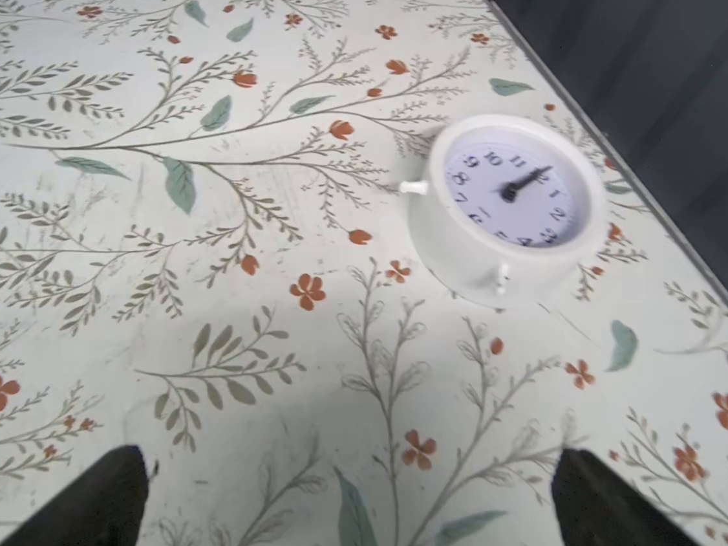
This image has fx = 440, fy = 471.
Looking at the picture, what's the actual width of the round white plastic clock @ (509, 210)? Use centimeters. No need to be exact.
8 cm
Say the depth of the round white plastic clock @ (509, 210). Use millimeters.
206 mm
